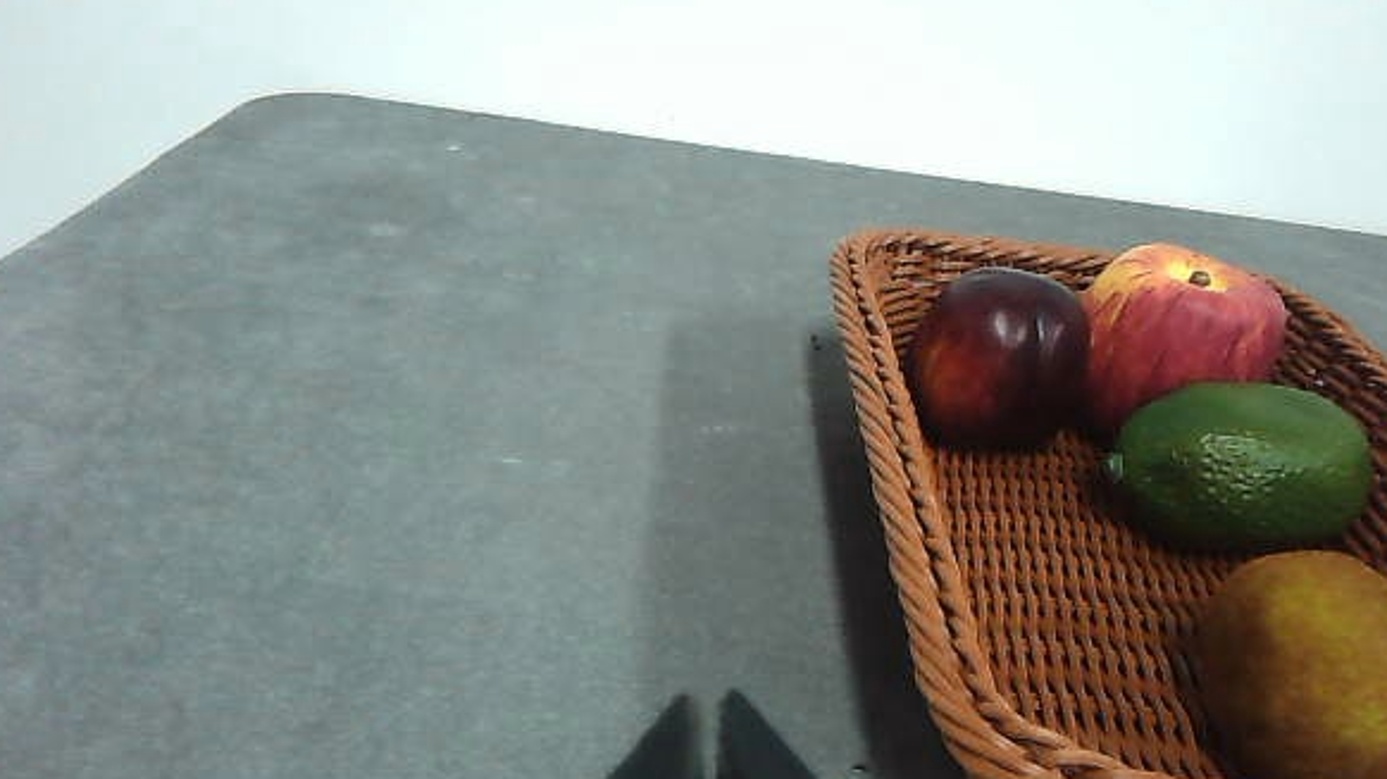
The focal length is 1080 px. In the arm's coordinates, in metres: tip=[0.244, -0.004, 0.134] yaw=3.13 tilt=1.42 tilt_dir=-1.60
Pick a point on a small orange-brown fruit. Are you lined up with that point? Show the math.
Small orange-brown fruit: at (1335, 675)
Going straight down, the gripper lands: below the image
Gap right in the image: about 0.149 m
Gap up in the image: about 0.101 m
Image right, in the arm's axes = (cos(yaw), sin(yaw)) = (cos(3.13), sin(3.13)) = (-1.000, 0.012)
Image up, in the arm's axes = (-sin(yaw), cos(yaw)) = (-0.012, -1.000)
Move = gap right * image right + gap up * image up = 0.149 * (-1.000, 0.012) + 0.101 * (-0.012, -1.000) = (-0.150, -0.099) m
Goal = tip + move = (0.244, -0.004) + (-0.150, -0.099) = (0.094, -0.103) m
Distance to move = sqrt((-0.150)^2 + (-0.099)^2) = 0.180 m
Lined up (within 0.02 m)? 0.180 >= 0.02, so no
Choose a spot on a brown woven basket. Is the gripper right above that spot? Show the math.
Brown woven basket: at (980, 706)
Going straight down, the gripper lands: below the image
Gap right in the image: about 0.057 m
Gap up in the image: about 0.068 m
Image right, in the arm's axes = (cos(yaw), sin(yaw)) = (cos(3.13), sin(3.13)) = (-1.000, 0.012)
Image up, in the arm's axes = (-sin(yaw), cos(yaw)) = (-0.012, -1.000)
Move = gap right * image right + gap up * image up = 0.057 * (-1.000, 0.012) + 0.068 * (-0.012, -1.000) = (-0.058, -0.067) m
Goal = tip + move = (0.244, -0.004) + (-0.058, -0.067) = (0.186, -0.071) m
Distance to move = sqrt((-0.058)^2 + (-0.067)^2) = 0.089 m
Lined up (within 0.02 m)? 0.089 >= 0.02, so no
